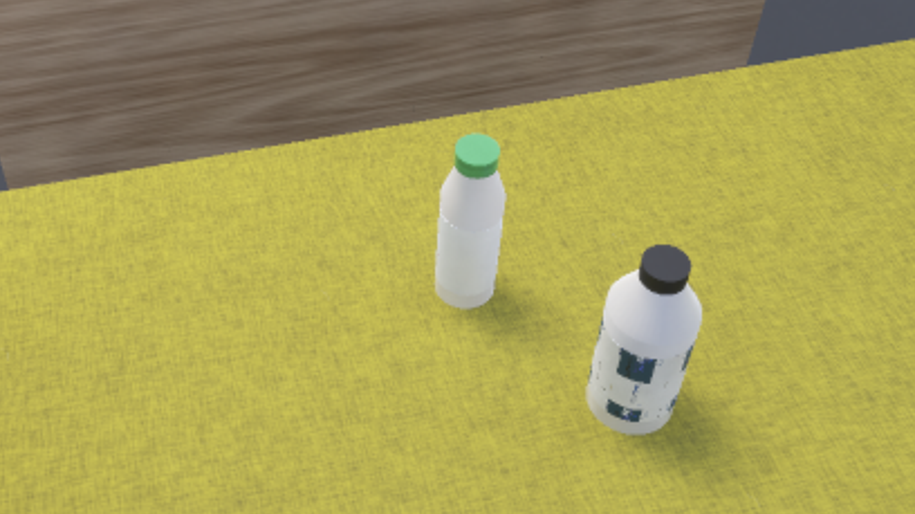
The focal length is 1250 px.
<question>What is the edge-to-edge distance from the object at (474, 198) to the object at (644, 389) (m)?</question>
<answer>Approx. 0.095 meters</answer>
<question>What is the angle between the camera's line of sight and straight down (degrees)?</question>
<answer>Approx. 41°</answer>
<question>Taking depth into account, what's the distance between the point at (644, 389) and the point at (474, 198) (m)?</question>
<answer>Approx. 0.166 meters</answer>
